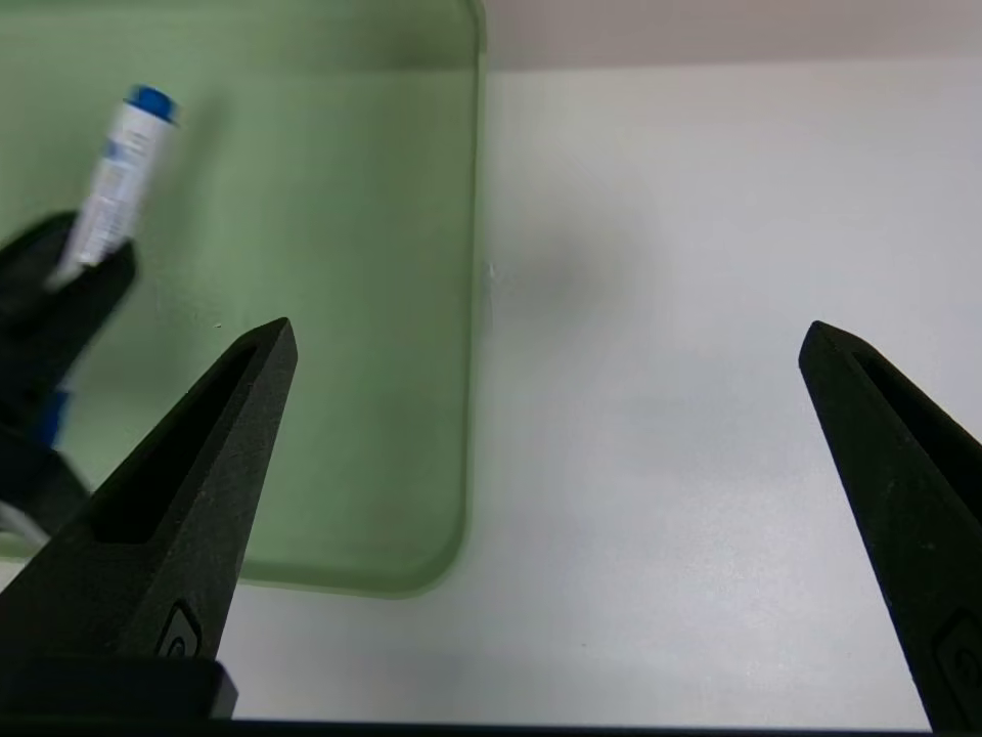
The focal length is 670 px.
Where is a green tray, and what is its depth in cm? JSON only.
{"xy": [307, 223], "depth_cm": 29.6}
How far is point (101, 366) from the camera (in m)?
0.312
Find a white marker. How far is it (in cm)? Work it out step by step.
Location: (143, 121)
Opposite edges: (86, 267), (158, 91)
Apparent size = sqrt((158 - 86)^2 + (267 - 91)^2) = 190 px
Real size ≈ 7.0 cm
Distance from the camera = focal length * real size / apparent size = 670 * 7.0 / 190 = 24.7 cm
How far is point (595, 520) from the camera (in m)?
0.279
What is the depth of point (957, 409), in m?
0.258
